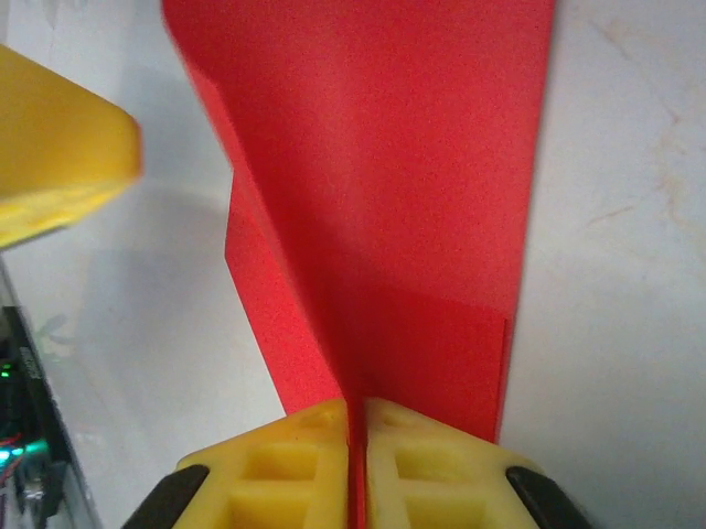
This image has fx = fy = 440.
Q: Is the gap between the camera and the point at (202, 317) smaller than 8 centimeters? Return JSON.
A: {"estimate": false}
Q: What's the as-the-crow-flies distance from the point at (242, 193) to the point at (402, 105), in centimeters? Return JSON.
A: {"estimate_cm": 6.4}
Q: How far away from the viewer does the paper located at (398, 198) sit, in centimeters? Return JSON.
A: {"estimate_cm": 9.5}
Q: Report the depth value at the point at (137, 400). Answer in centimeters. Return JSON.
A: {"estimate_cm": 19.7}
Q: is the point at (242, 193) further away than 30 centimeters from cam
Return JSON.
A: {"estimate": false}
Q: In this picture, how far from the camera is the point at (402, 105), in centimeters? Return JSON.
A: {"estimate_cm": 9.4}
